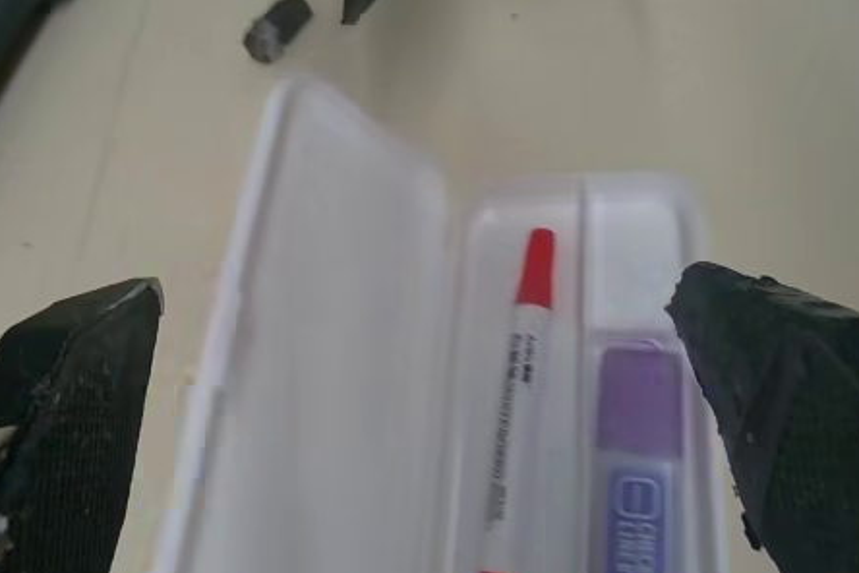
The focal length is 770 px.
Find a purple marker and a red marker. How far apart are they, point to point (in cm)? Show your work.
Purple marker: at (641, 374), depth ≈ 26.0 cm
Red marker: at (511, 486), depth ≈ 25.5 cm
Difference across the image ≈ 5.8 cm
Depth difference = 26.0 - 25.5 = 0.5 cm
Straight-line distance = √(difference across the image² + depth difference²) = √(5.8² + 0.5²) = 5.8 cm
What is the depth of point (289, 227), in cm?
24.9
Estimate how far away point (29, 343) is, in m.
0.073
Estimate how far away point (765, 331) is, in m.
0.081
